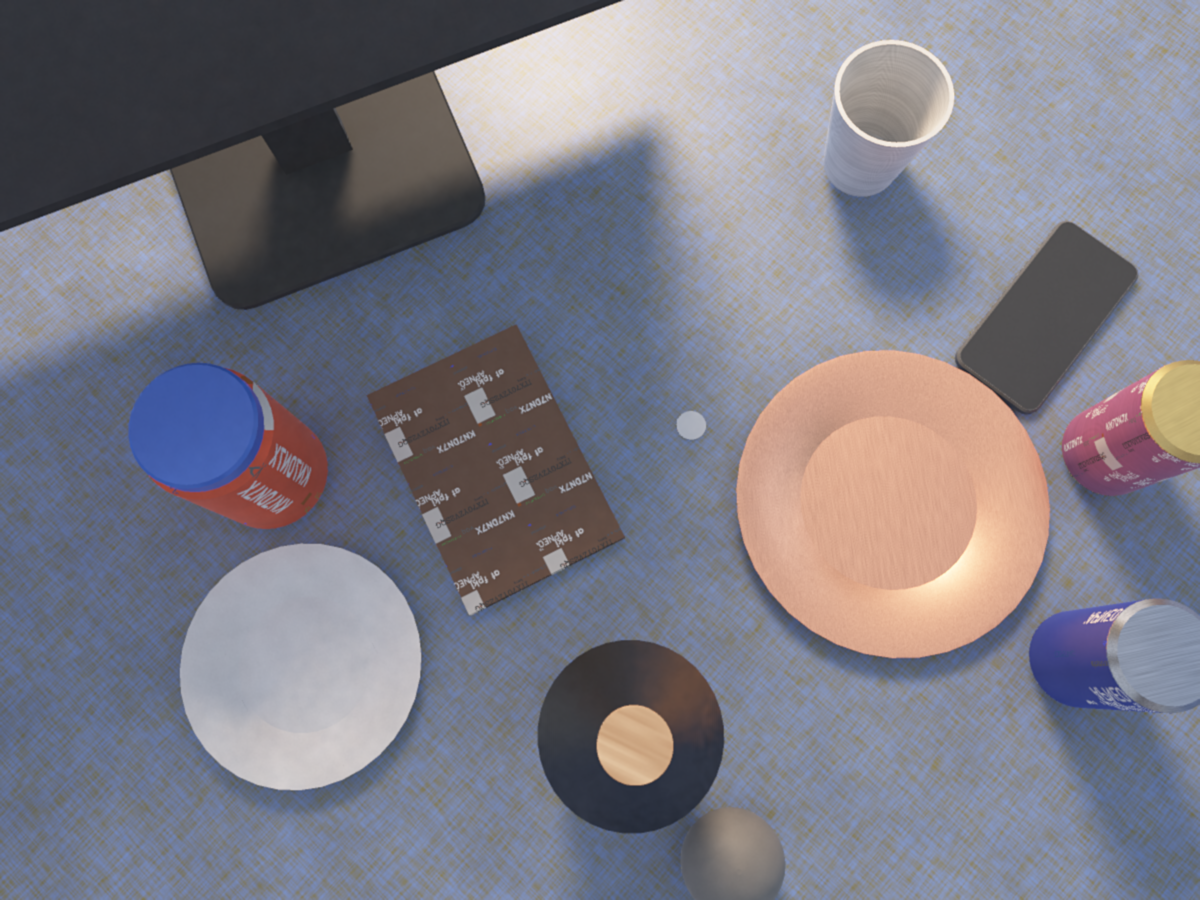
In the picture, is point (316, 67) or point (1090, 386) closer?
point (316, 67)

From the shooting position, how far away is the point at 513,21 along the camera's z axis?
0.706 m

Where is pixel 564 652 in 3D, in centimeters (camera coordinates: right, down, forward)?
(-2.5, 14.2, 71.4)

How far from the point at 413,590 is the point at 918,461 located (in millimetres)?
376

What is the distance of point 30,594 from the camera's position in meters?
0.726

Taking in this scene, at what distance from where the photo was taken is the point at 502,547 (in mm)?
721

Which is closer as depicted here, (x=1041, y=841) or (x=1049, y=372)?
(x=1041, y=841)

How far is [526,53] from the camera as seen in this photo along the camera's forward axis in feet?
2.685

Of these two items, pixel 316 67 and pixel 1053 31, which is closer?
pixel 316 67

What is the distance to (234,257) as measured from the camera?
77.1 cm

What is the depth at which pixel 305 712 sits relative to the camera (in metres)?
0.703

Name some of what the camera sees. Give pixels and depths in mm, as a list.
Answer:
- bottle (630,736): 402 mm
- phone (1046,317): 757 mm

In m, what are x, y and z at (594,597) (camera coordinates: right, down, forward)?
(-0.004, 0.105, 0.722)

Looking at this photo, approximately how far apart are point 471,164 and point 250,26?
21.0 centimetres

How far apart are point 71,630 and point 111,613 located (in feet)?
0.097

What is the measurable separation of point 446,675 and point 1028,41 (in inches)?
26.47

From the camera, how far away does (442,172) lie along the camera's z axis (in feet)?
2.575

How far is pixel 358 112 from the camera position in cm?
79.7
